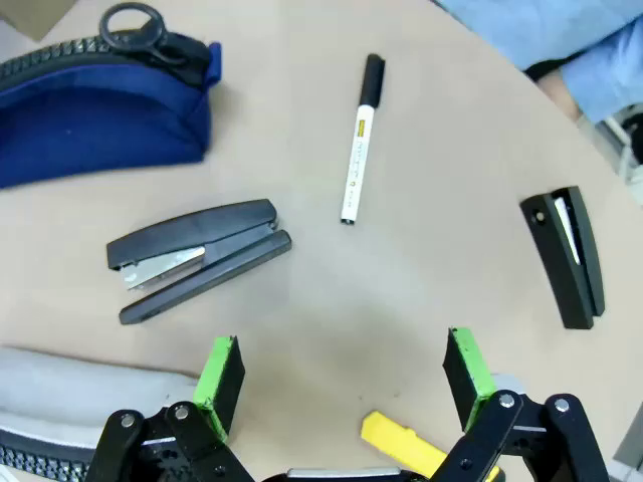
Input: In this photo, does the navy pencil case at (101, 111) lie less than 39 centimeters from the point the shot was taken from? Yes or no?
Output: yes
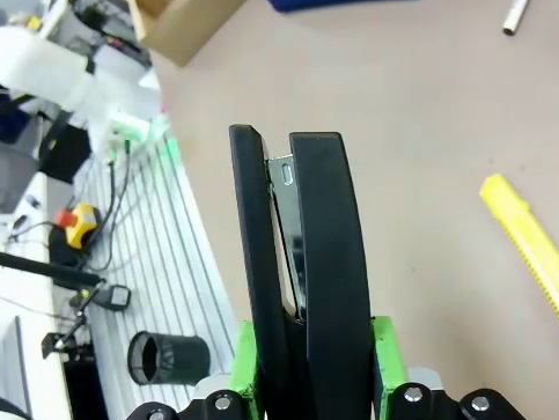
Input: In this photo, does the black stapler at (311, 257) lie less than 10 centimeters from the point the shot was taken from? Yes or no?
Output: no
